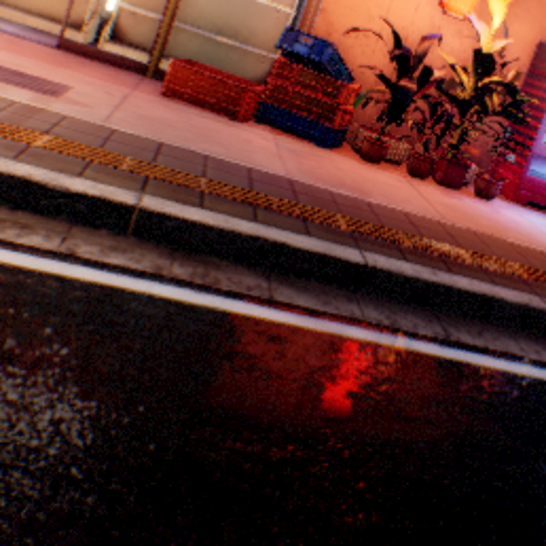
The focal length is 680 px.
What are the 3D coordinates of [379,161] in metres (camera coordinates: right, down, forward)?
(1.23, -1.28, 7.58)

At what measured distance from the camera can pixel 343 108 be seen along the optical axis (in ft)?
24.2

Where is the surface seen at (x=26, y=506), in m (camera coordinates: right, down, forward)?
(-0.63, 0.60, 2.15)

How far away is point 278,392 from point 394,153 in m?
5.39

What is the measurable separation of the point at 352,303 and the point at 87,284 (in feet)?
4.83

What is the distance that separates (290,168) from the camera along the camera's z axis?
6.05 m

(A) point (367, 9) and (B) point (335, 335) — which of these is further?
(A) point (367, 9)

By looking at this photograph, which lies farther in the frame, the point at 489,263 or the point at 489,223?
the point at 489,223

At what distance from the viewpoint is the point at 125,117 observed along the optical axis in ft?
19.4

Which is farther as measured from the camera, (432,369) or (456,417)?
(432,369)

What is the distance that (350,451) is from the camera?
109 inches

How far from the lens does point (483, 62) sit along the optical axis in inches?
277

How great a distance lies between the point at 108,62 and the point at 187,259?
16.5 feet

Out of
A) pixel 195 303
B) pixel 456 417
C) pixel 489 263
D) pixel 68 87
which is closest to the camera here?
pixel 456 417

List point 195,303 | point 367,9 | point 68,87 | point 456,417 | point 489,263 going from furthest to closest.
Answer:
point 367,9
point 68,87
point 489,263
point 195,303
point 456,417

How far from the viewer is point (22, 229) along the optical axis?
3.75 m

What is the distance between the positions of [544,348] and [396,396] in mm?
1607

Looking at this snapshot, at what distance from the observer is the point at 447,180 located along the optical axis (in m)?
7.61

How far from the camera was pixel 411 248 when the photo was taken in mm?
4818

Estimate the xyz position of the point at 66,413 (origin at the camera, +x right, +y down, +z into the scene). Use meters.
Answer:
(-0.65, 0.43, 2.55)

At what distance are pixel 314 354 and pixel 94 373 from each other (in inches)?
41.1

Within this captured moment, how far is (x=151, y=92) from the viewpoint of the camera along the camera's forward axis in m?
7.40

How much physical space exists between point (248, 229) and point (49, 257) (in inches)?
42.6
